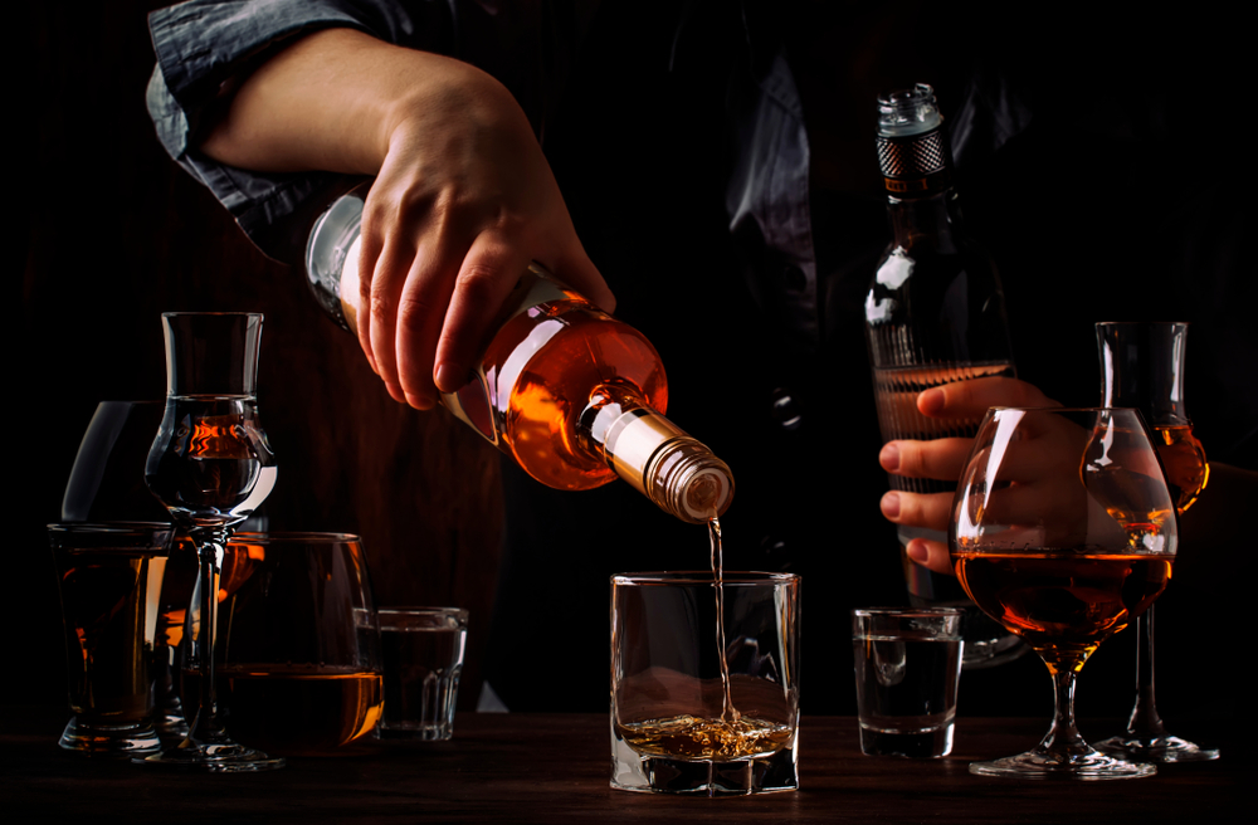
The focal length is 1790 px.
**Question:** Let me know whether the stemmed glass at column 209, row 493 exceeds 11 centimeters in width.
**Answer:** Nope.

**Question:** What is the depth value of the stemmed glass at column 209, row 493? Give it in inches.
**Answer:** Estimated at 28.5 inches.

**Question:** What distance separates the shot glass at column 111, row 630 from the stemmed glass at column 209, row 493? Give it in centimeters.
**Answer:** It comes to 9.3 centimeters.

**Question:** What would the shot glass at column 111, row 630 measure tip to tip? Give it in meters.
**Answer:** It's 0.099 meters long.

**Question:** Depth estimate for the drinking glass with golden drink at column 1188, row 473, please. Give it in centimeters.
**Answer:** The camera is 81.8 centimeters from the drinking glass with golden drink at column 1188, row 473.

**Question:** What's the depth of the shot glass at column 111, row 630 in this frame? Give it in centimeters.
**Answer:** 77.0 centimeters or so.

